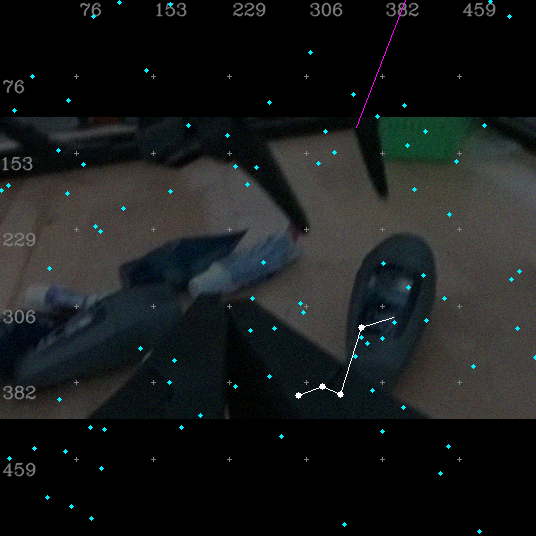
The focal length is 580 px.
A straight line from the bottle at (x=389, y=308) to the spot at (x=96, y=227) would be 31.0 centimeters long.
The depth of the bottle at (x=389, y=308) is 35.3 centimeters.
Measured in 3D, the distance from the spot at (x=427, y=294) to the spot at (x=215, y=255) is 15.1 centimeters.
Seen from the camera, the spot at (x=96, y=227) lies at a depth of 54.7 centimeters.
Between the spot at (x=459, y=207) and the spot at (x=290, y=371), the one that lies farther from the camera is the spot at (x=459, y=207).
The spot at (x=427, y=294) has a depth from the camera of 37.2 centimeters.
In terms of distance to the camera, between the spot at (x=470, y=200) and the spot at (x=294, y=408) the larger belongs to the spot at (x=470, y=200).
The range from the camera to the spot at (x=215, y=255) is 43.9 centimeters.
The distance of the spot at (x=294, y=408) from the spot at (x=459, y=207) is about 48.9 centimeters.
